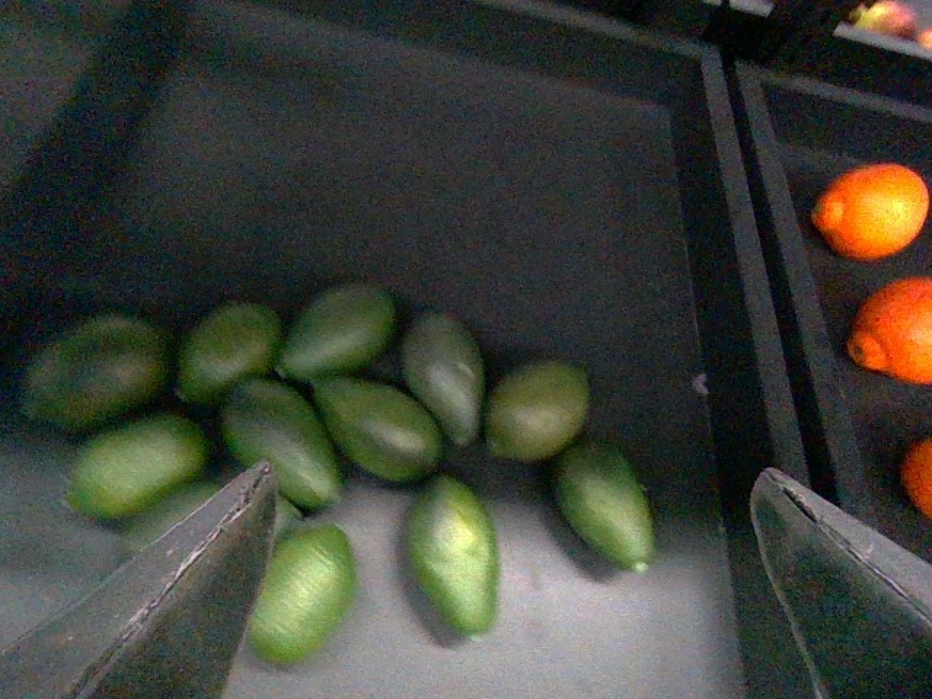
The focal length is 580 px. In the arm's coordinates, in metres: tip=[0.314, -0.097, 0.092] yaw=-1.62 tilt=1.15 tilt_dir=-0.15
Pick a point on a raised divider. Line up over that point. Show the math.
Raised divider: pixel (743, 291)
Going straight down, the gripper lands at: (362, 679)
Error right in the image ≈ 0.277 m
Error up in the image ≈ 0.284 m
Image right, in the arm's axes = (cos(yaw), sin(yaw)) = (cos(-1.62), sin(-1.62)) = (-0.049, -0.999)
Image up, in the arm's axes = (-sin(yaw), cos(yaw)) = (0.999, -0.049)
Move = error right × image right + error up × image up = 0.277 × (-0.049, -0.999) + 0.284 × (0.999, -0.049) = (0.270, -0.291) m
New position = tip + move = (0.314, -0.097) + (0.270, -0.291) = (0.584, -0.388) m
Distance to move = √(0.270² + (-0.291)²) = 0.397 m
Lined up before moving (within 0.02 m)? 0.397 ≥ 0.02, so no
